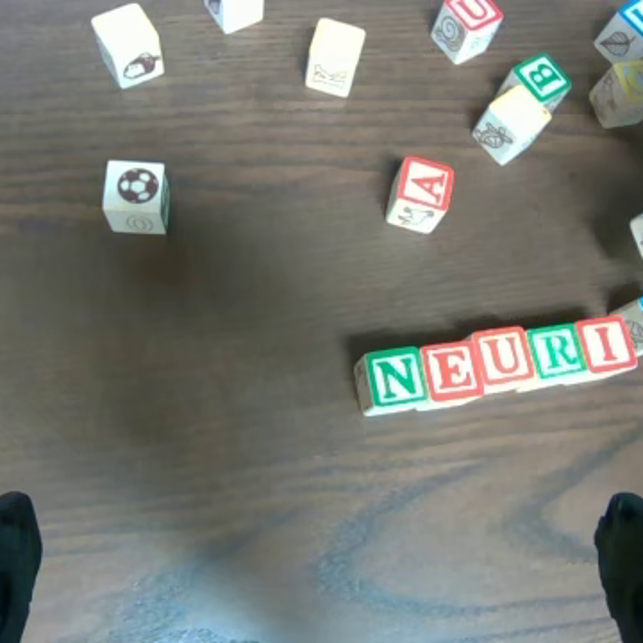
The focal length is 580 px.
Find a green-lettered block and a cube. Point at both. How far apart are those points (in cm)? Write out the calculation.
Green-lettered block: at (390, 368), depth: about 29.7 cm
Cube: at (136, 190), depth: about 30.8 cm
Gap in the image plane: about 16.3 cm
Depth gap = 30.8 - 29.7 = 1.1 cm
Distance = sqrt(gap in the image plane^2 + depth gap^2) = sqrt(16.3^2 + 1.1^2) = 16.3 cm
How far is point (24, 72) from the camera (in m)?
0.356
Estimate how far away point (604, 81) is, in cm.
38.6
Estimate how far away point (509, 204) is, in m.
0.370
